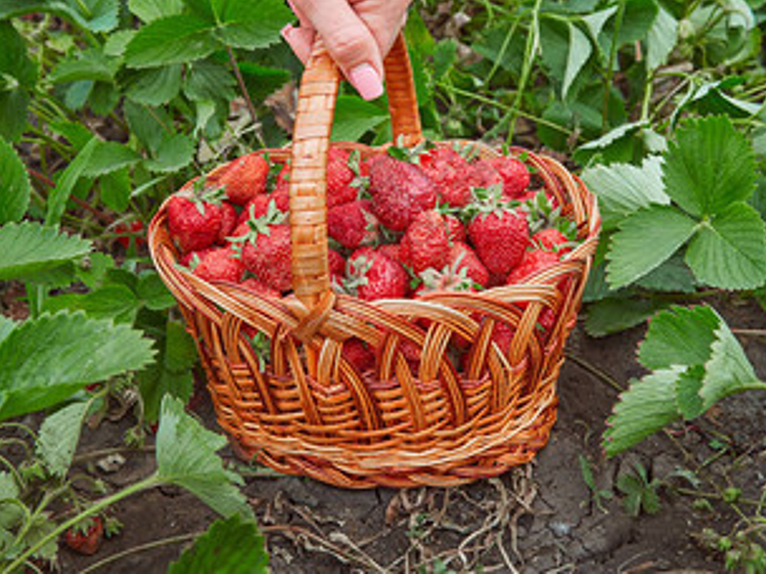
### Say the depth of the pile of strawberries.
The camera is 0.858 m from the pile of strawberries.

### Looking at this photo, what's the depth of the strawberry located at (500, 235)?
0.830 m or so.

### How far is the wicker basket from where the picture was taken?
Around 0.797 m.

### Work out how far pixel (316, 391) is from the camera's viewpoint.
Somewhere near 0.794 m.

### How far is the strawberry located at (500, 235) located from the pile of strawberries located at (379, 225)?
About 0.073 m.

### What distance is the basket handle located at (316, 169) from the camera at?
Roughly 0.752 m.

### Give me the depth of pixel (411, 275).
Close to 0.827 m.

